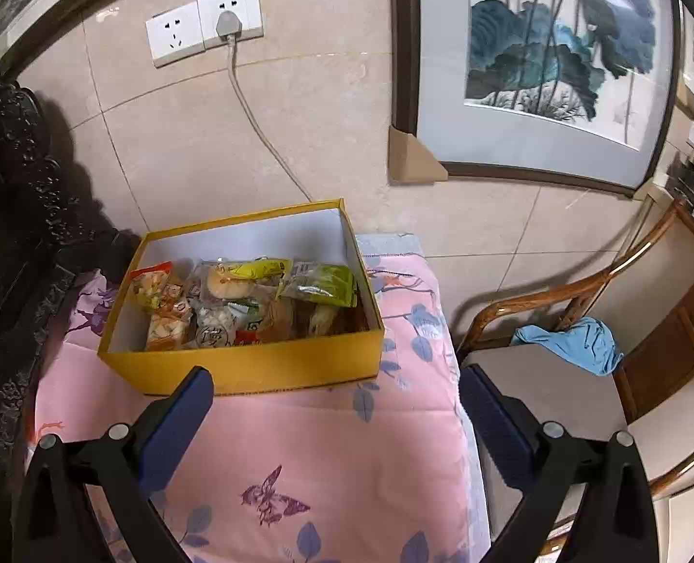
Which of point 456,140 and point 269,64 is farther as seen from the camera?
point 456,140

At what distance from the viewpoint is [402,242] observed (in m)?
0.532

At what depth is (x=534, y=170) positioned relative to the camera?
1.413ft

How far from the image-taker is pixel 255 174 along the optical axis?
457 millimetres

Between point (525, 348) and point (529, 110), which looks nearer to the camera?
point (529, 110)

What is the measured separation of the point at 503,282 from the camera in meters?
0.694

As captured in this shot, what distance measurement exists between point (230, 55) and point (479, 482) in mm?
632

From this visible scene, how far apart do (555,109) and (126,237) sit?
2.620ft

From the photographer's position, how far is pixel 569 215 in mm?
537

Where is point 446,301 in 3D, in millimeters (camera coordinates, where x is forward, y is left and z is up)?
(734, -256, -52)

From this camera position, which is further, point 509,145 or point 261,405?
point 509,145

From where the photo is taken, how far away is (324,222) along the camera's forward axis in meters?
0.442

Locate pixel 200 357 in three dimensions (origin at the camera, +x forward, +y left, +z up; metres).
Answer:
(0.265, 0.146, -0.077)

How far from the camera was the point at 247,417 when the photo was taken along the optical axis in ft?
1.032

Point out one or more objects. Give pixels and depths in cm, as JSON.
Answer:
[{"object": "pink floral cloth", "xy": [320, 451], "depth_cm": 28.8}, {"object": "yellow box", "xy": [252, 366], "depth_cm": 28.8}, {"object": "snack packets", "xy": [243, 301], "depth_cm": 38.5}]

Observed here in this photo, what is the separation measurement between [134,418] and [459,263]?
0.677 metres

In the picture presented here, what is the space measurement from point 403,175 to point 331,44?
0.227 m

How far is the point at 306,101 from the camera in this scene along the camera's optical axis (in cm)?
37.8
